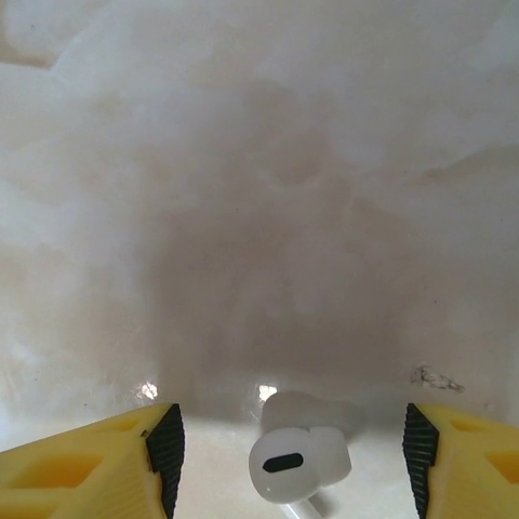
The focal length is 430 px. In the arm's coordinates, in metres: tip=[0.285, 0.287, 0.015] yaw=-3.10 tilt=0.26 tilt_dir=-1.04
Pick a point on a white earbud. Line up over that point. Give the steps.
White earbud: at (293, 462)
Where the gripper would land: (298, 409)
Offset right in the image ≈ 0.000 m
Offset up in the image ≈ -0.011 m
Image right, in the arm's axes = (cos(yaw), sin(yaw)) = (cos(-3.10), sin(-3.10)) = (-0.999, -0.042)
Image up, in the arm's axes = (-sin(yaw), cos(yaw)) = (0.042, -0.999)
Move = offset right × image right + offset up × image up = 0.000 × (-0.999, -0.042) + (-0.011) × (0.042, -0.999) = (0.000, 0.011) m
New position = tip + move = (0.285, 0.287) + (0.000, 0.011) = (0.285, 0.298) m
Length of the move = √(0.000² + 0.011²) = 0.011 m
Already lined up (within 0.02 m)? 0.011 < 0.02, so yes
